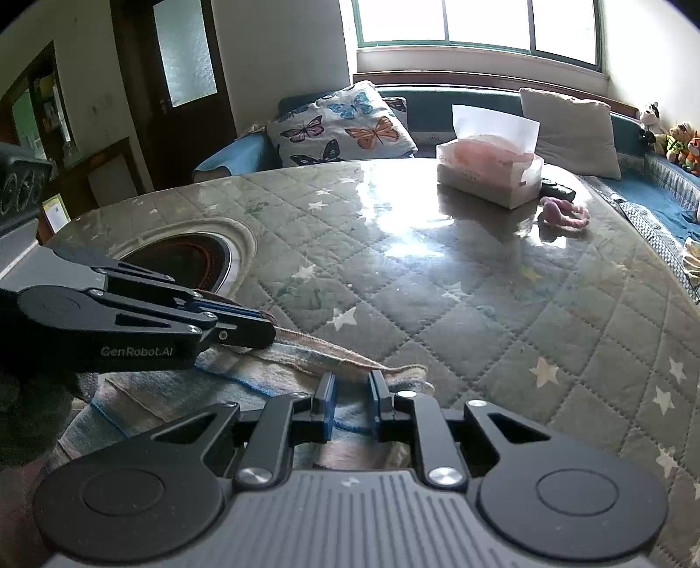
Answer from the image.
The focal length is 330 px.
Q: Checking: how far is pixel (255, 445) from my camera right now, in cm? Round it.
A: That's 7 cm.
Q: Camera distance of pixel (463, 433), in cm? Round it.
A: It's about 8 cm away.
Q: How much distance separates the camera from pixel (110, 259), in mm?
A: The camera is 168 mm from pixel (110, 259).
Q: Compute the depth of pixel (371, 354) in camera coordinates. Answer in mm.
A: I'd estimate 206 mm.
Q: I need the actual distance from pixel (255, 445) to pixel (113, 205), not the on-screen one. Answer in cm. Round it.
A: The distance is about 83 cm.
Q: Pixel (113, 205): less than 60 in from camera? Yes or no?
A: Yes
